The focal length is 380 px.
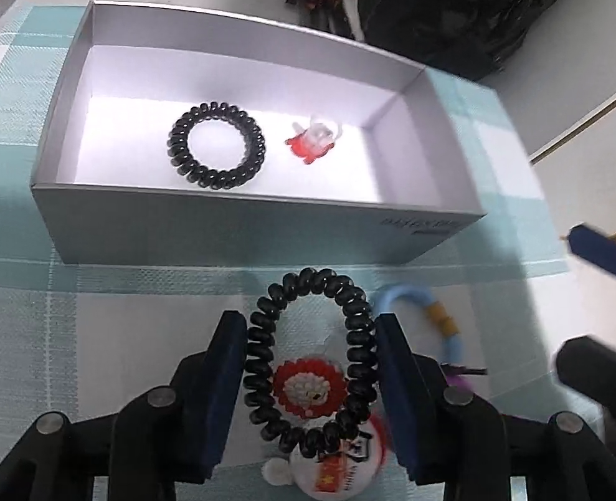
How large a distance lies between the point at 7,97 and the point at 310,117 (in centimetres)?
17.9

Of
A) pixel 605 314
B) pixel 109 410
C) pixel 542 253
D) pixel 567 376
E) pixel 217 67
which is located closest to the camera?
pixel 567 376

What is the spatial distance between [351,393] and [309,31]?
0.517 ft

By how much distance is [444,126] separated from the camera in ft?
0.607

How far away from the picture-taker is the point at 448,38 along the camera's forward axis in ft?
1.390

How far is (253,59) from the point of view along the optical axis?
0.567 feet

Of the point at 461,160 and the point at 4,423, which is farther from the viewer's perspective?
the point at 461,160

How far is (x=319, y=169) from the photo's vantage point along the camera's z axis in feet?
0.695

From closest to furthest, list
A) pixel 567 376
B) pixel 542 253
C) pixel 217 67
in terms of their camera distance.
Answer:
1. pixel 567 376
2. pixel 217 67
3. pixel 542 253

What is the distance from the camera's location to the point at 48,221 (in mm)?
104

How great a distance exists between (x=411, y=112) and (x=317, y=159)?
0.203 ft

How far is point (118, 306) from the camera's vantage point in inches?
5.63

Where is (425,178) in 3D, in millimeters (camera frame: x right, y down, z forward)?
(64, -38, 198)

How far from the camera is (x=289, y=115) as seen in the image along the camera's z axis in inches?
8.44

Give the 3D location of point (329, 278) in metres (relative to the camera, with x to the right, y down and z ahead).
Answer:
(0.007, 0.009, 0.128)

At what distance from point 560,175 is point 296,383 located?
594 millimetres

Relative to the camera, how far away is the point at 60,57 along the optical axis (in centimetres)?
16.8

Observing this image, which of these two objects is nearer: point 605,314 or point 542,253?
point 542,253

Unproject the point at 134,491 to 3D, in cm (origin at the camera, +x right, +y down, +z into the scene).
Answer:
(-2.9, 4.1, 5.1)

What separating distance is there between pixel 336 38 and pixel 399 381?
0.160 meters

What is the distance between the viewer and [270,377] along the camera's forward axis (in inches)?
4.61

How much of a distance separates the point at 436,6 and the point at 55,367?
52.7 centimetres

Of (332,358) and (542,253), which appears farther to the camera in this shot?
(542,253)
